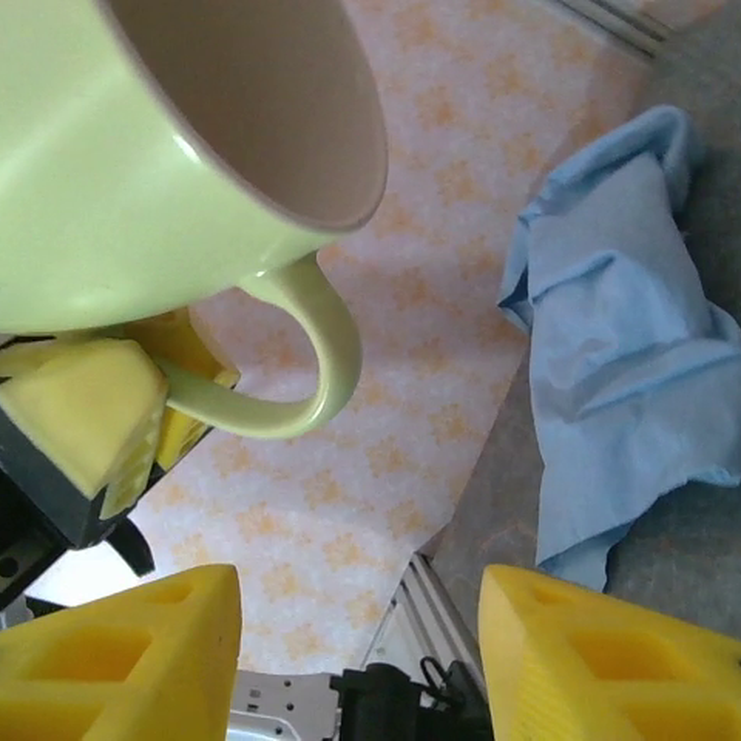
(1) Want the blue cloth @ (632, 341) closer to the image centre? Push it from which side, right or left?
Solution: right
(2) I want a half-size crop that includes the green mug @ (93, 155). Which half do I discard, left or right?
Solution: right
